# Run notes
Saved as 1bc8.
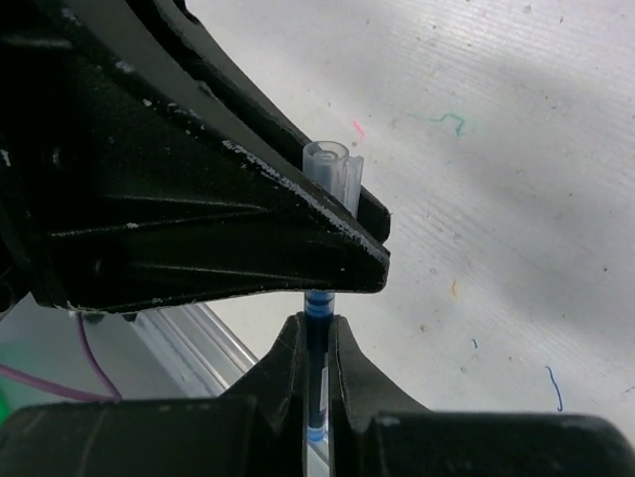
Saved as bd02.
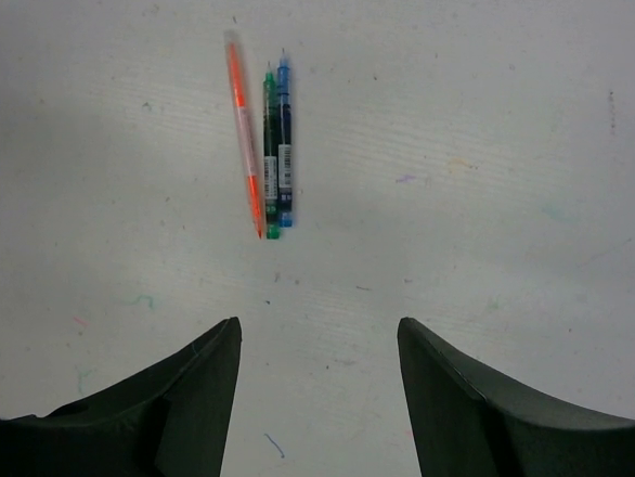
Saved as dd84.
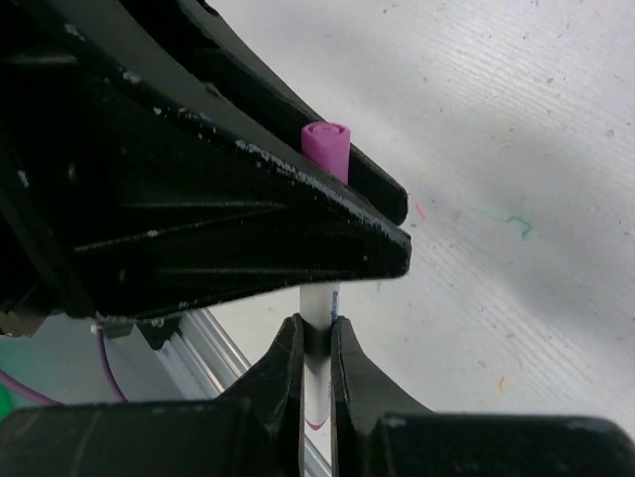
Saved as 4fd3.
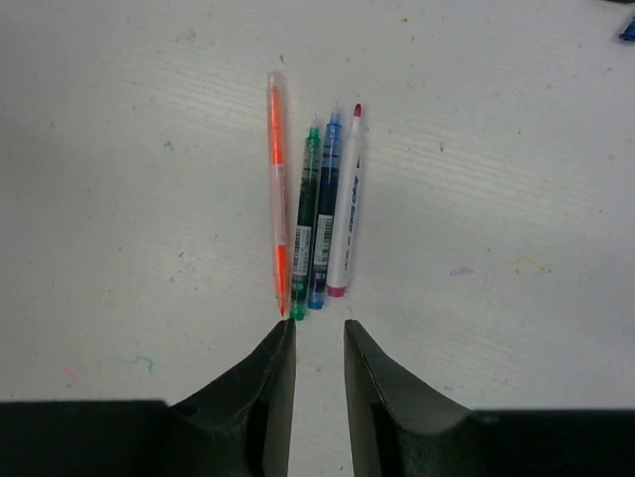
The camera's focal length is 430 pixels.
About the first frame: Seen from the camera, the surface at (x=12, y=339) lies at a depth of 25 inches.
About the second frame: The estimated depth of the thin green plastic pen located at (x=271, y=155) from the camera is 12 inches.
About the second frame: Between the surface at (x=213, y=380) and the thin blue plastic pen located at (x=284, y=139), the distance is 8 inches.
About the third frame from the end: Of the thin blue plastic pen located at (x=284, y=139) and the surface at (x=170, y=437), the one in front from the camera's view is the surface at (x=170, y=437).
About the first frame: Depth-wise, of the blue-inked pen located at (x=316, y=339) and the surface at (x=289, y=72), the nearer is the blue-inked pen located at (x=316, y=339).
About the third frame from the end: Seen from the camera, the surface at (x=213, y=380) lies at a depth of 4 inches.
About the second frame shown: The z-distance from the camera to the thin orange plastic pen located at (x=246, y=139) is 12 inches.
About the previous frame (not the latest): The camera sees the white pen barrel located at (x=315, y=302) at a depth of 5 inches.
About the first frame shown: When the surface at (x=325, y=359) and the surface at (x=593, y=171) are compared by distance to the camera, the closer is the surface at (x=325, y=359).
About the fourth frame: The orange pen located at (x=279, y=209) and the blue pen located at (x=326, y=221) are 1 inch apart.
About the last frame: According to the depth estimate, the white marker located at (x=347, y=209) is 10 inches from the camera.
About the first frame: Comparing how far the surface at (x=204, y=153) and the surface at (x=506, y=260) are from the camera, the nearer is the surface at (x=204, y=153).
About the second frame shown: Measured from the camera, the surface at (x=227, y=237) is 12 inches away.
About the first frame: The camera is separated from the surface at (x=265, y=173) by 4 inches.
